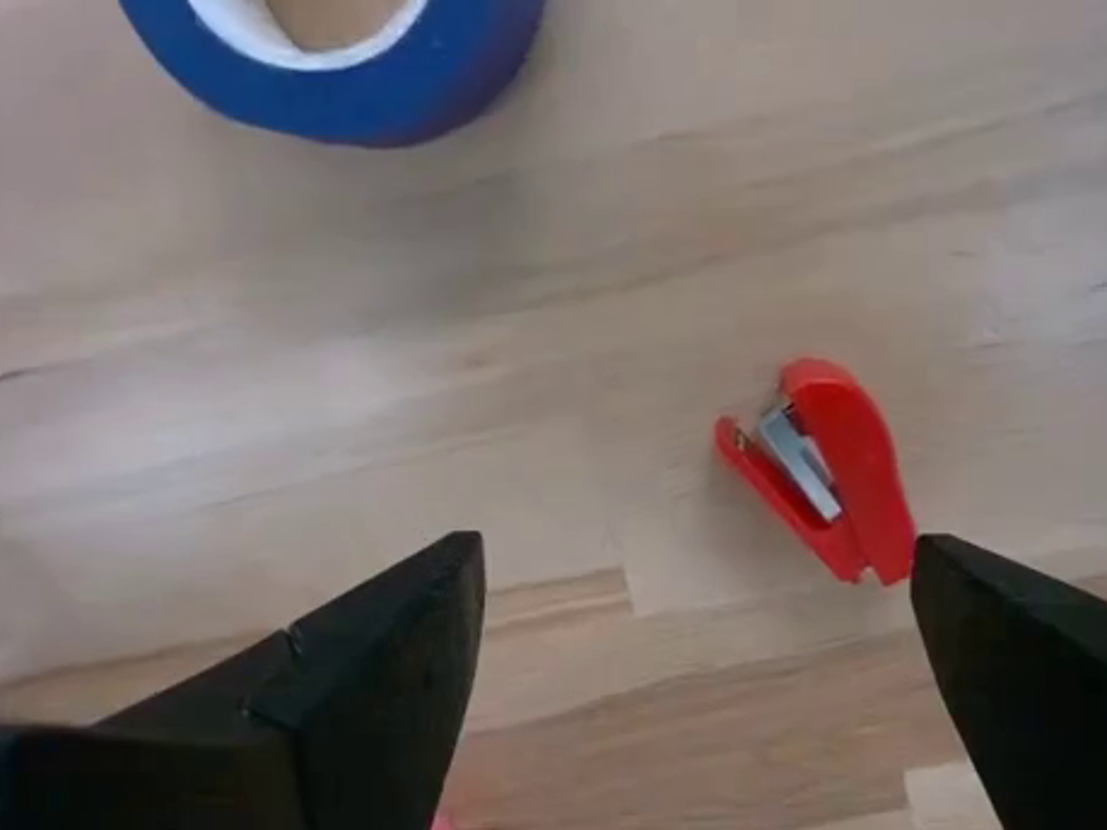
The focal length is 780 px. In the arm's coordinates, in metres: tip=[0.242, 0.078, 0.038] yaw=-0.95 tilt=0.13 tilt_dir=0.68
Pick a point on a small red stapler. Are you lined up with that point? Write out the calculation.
Small red stapler: pixel (826, 471)
Spot straight below the gripper: (680, 493)
Error right in the image: about 0.023 m
Error up in the image: about 0.010 m
Image right, in the arm's axes = (cos(yaw), sin(yaw)) = (cos(-0.95), sin(-0.95)) = (0.582, -0.813)
Image up, in the arm's axes = (-sin(yaw), cos(yaw)) = (0.813, 0.582)
Move = error right * image right + error up * image up = 0.023 * (0.582, -0.813) + 0.010 * (0.813, 0.582) = (0.022, -0.013) m
Goal = tip + move = (0.242, 0.078) + (0.022, -0.013) = (0.264, 0.065) m
Length of the move = sqrt(0.022^2 + (-0.013)^2) = 0.026 m
Lined up (within 0.02 m)? 0.026 >= 0.02, so no
